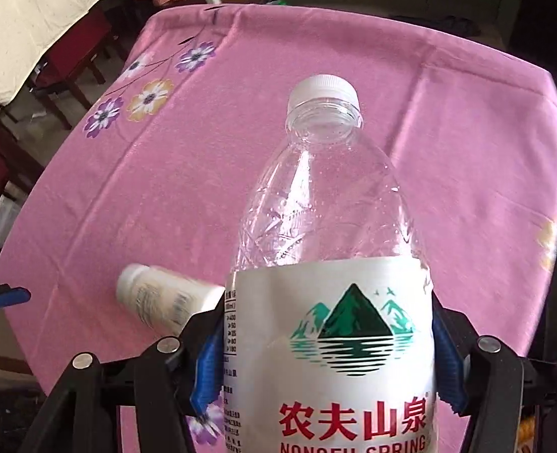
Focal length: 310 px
Prompt: How much distance separates the camera from the surface at (452, 391) (metres)? A rough figure will do.
Response: 0.07

Prompt: How much distance separates the camera from the surface at (170, 86) (metres)? A rough figure will do.
Response: 0.36

Prompt: How much distance separates the camera from the surface at (172, 153) (metres)? A rough figure will do.
Response: 0.30

Prompt: How much distance separates the camera from the surface at (330, 446) (metres)? A rough figure will do.
Response: 0.06

Prompt: How much distance separates the camera from the surface at (470, 29) (metres)? A rough figure will do.
Response: 1.18

Prompt: How much distance separates the camera from the surface at (540, 211) (metres)? A rough figure will do.
Response: 0.19

Prompt: What is the distance between the camera and the surface at (241, 334) (metres)? A rough figure will do.
Response: 0.08

Prompt: How much is the distance from the surface at (330, 446) to the surface at (172, 153) (metres)? A rough figure will do.
Response: 0.30

